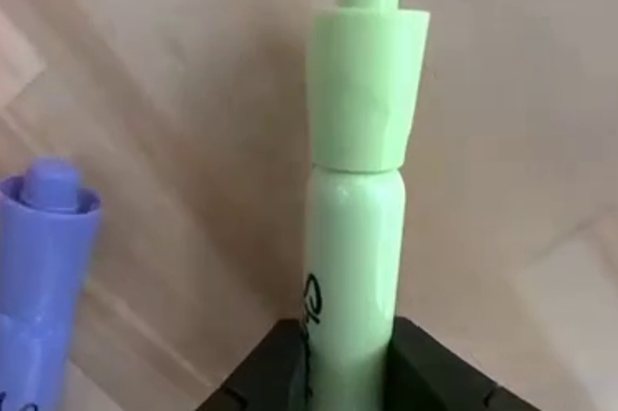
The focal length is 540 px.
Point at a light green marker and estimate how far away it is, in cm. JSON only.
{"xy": [369, 35], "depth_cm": 7.7}
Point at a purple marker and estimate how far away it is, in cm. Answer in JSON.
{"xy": [48, 208], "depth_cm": 10.1}
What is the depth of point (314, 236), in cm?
9.0
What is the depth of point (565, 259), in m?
0.111
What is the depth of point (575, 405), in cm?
12.4
